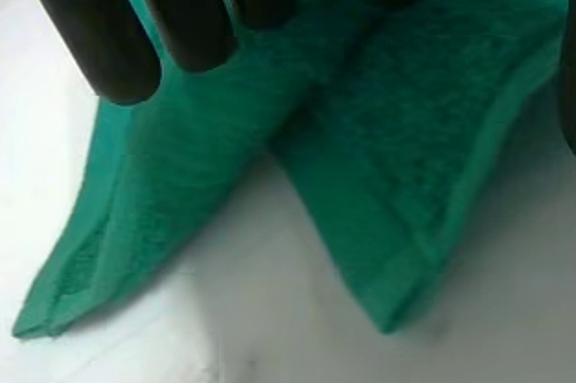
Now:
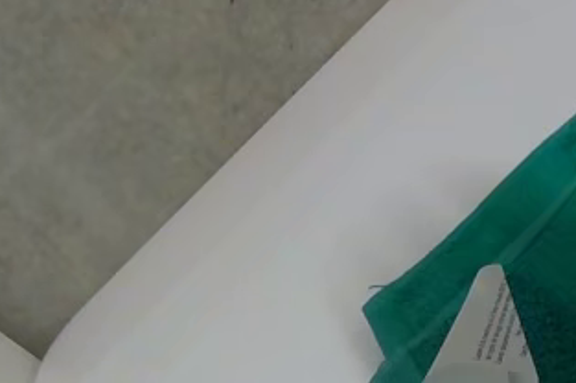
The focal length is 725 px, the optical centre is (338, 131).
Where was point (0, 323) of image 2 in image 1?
out of view
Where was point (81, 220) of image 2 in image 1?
out of view
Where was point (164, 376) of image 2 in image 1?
out of view
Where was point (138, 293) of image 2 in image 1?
out of view
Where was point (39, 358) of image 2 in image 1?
out of view
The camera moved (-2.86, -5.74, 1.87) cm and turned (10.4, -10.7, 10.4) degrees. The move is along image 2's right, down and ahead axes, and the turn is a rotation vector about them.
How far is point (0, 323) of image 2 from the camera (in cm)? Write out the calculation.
In image 1: out of view, so can't triangulate
Depth by eye ≈ 64.6 cm
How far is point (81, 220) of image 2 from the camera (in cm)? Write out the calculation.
In image 1: out of view, so can't triangulate
Depth by eye ≈ 64.5 cm
